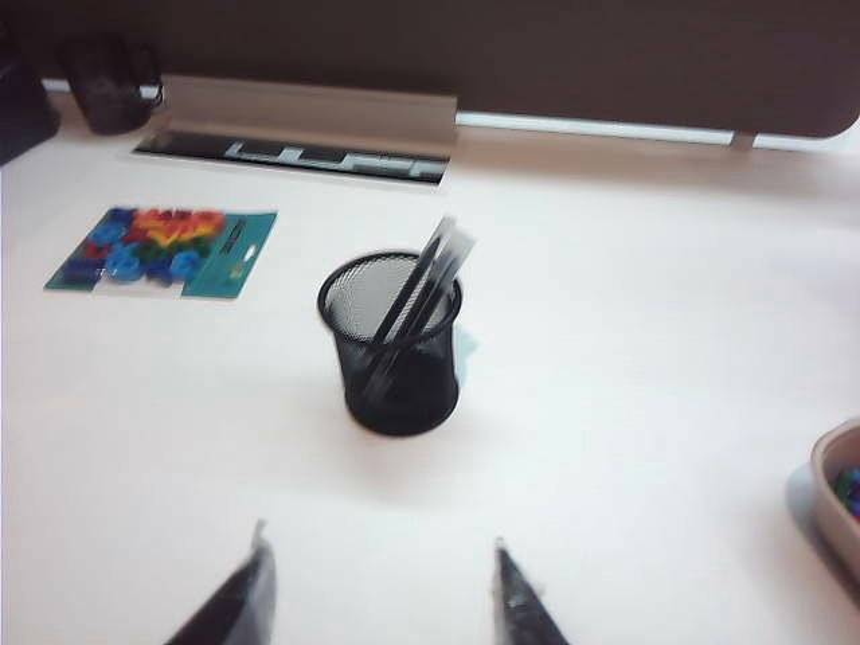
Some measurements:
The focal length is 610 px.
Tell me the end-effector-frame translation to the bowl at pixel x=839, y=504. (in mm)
219 millimeters right, 172 millimeters down, 169 millimeters forward
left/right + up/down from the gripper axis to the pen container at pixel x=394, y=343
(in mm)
21 millimeters left, 112 millimeters down
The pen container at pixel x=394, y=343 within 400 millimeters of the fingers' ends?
yes
